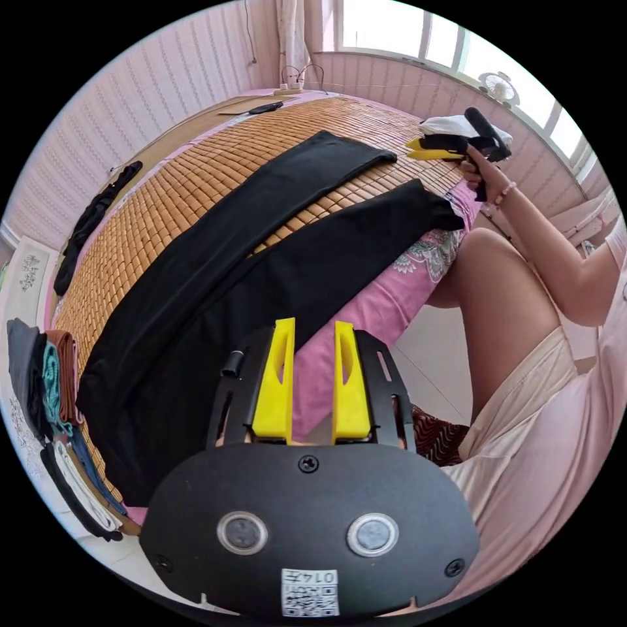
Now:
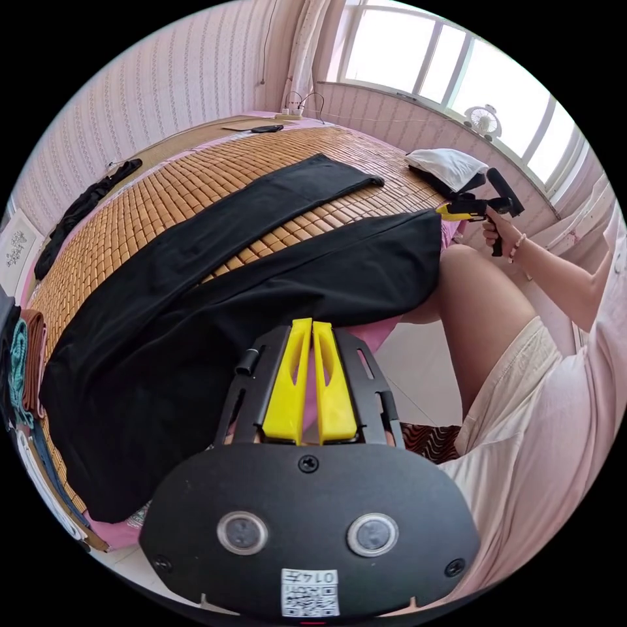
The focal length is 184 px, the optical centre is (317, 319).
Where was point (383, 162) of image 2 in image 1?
[396, 132]
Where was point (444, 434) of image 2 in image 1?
[452, 433]
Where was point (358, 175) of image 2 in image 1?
[367, 152]
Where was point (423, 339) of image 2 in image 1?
[447, 320]
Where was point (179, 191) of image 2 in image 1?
[180, 194]
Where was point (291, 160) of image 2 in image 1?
[293, 142]
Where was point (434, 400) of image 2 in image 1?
[456, 383]
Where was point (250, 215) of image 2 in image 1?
[251, 215]
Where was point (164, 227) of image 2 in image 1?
[171, 236]
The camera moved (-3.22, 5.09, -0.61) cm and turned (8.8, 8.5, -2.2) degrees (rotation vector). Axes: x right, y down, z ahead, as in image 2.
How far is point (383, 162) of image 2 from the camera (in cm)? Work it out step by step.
Match in image 1: (396, 132)
Lens distortion: too large to triangulate
Estimated depth: about 58.1 cm
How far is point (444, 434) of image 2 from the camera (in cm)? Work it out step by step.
Match in image 1: (452, 433)
Lens distortion: too large to triangulate
Estimated depth: about 27.8 cm
